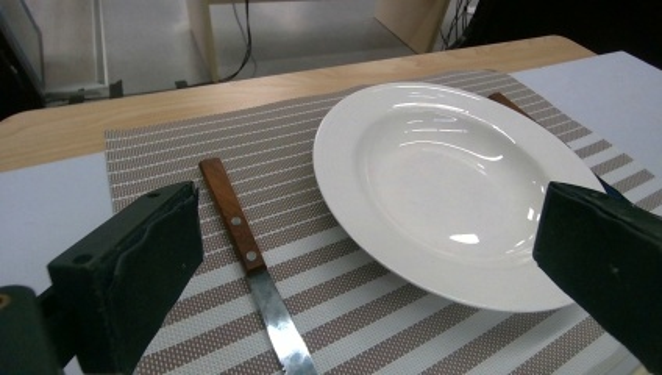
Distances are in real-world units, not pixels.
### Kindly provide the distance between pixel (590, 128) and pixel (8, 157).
55.4 cm.

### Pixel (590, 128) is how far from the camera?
36.9 cm.

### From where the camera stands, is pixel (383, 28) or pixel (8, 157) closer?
Pixel (8, 157).

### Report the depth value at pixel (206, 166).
24.5 cm.

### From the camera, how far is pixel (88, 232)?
21.0 cm.

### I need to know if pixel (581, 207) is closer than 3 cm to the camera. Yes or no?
No.

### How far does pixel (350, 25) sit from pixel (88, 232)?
223.8 cm.

